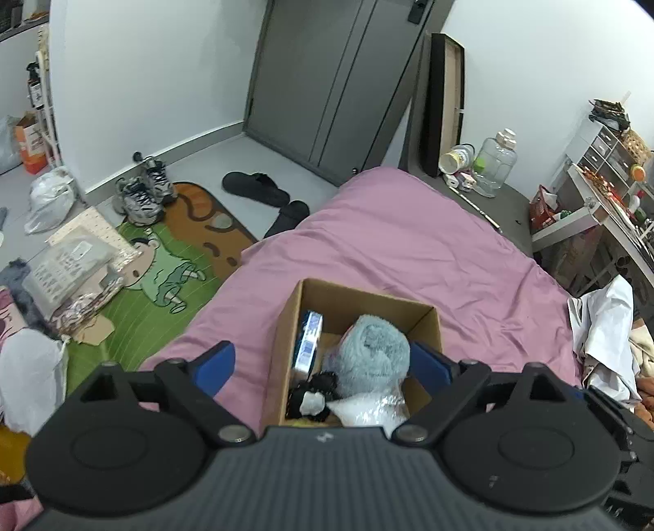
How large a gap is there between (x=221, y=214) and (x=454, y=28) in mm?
1116

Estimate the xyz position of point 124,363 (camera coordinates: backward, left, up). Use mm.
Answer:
(-661, 530, -242)

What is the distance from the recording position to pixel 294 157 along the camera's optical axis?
1435mm

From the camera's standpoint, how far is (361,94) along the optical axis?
1090mm

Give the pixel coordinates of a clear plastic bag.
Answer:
(372, 411)

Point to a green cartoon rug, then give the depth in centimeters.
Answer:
(164, 278), 85.4 centimeters

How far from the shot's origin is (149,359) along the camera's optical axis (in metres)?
0.310

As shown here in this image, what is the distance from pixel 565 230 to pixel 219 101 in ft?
4.840

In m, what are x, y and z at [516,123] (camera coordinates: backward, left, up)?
(-0.834, -0.691, 0.533)

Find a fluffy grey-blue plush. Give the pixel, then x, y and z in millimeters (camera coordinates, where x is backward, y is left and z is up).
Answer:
(372, 355), at (-294, -49, -83)

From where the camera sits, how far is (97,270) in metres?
0.742

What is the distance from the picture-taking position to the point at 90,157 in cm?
83.4

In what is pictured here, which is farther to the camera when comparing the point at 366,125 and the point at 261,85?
the point at 261,85

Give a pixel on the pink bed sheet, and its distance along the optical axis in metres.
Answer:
(409, 245), 0.514 metres

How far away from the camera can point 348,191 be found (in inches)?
22.75

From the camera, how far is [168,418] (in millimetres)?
61

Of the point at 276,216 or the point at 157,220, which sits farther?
the point at 276,216

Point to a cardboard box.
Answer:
(286,327)

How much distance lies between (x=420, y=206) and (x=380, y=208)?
4.14 inches

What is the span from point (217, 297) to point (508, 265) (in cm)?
57.2

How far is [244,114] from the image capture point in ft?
4.707

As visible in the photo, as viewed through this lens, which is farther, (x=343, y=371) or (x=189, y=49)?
(x=189, y=49)
